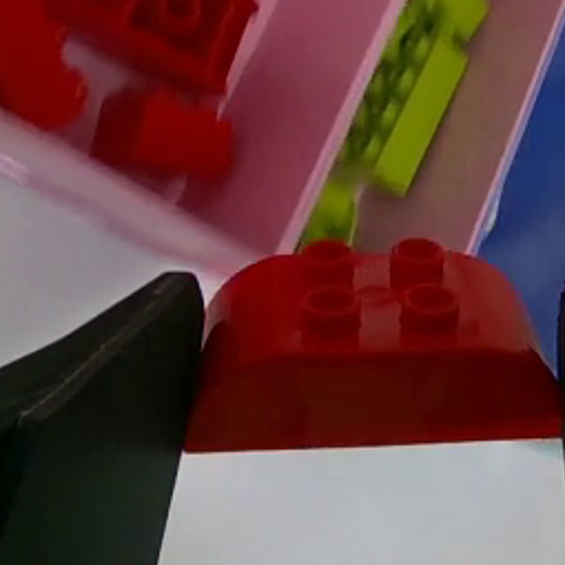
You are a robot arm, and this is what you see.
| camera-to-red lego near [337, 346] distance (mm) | 132 |
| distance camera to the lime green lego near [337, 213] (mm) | 326 |
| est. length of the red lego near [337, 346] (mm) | 54 |
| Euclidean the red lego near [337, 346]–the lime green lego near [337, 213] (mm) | 196 |
